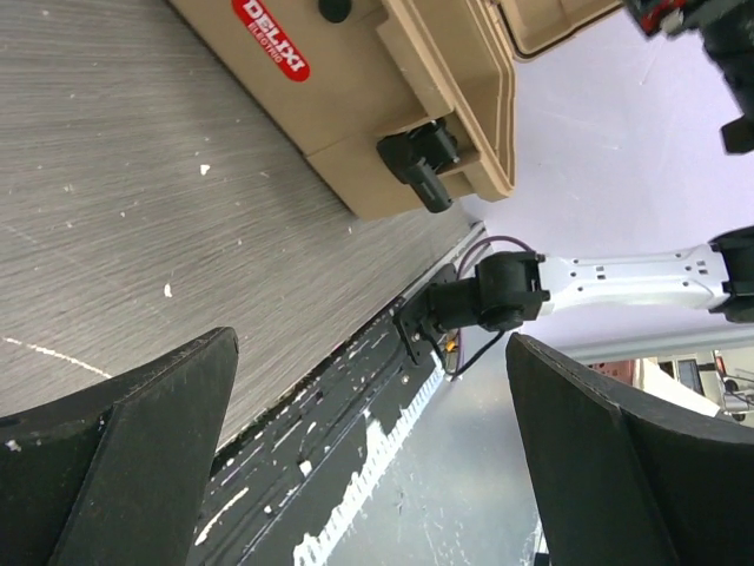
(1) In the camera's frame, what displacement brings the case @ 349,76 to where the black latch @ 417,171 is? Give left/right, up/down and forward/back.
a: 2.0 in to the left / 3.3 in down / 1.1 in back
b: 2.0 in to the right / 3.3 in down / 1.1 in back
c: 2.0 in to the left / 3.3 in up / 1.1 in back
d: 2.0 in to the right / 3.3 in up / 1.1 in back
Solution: b
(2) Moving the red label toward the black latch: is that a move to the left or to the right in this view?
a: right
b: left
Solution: a
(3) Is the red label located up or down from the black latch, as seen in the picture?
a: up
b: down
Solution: a
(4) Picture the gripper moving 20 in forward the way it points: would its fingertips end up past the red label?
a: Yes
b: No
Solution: a
